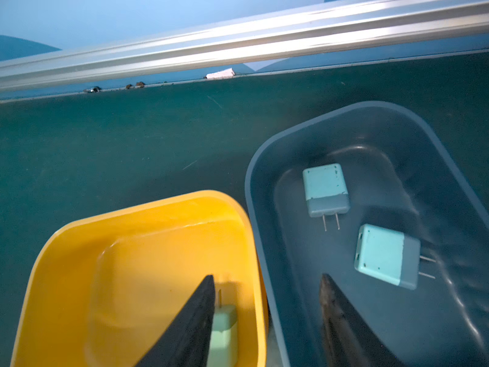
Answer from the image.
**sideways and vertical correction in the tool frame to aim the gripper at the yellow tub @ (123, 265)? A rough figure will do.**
The in-plane displacement from the gripper axis to the yellow tub @ (123, 265) amounts to 18 cm to the left and 12 cm down.

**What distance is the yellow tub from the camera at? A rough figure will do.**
The z-distance from the camera to the yellow tub is 26 cm.

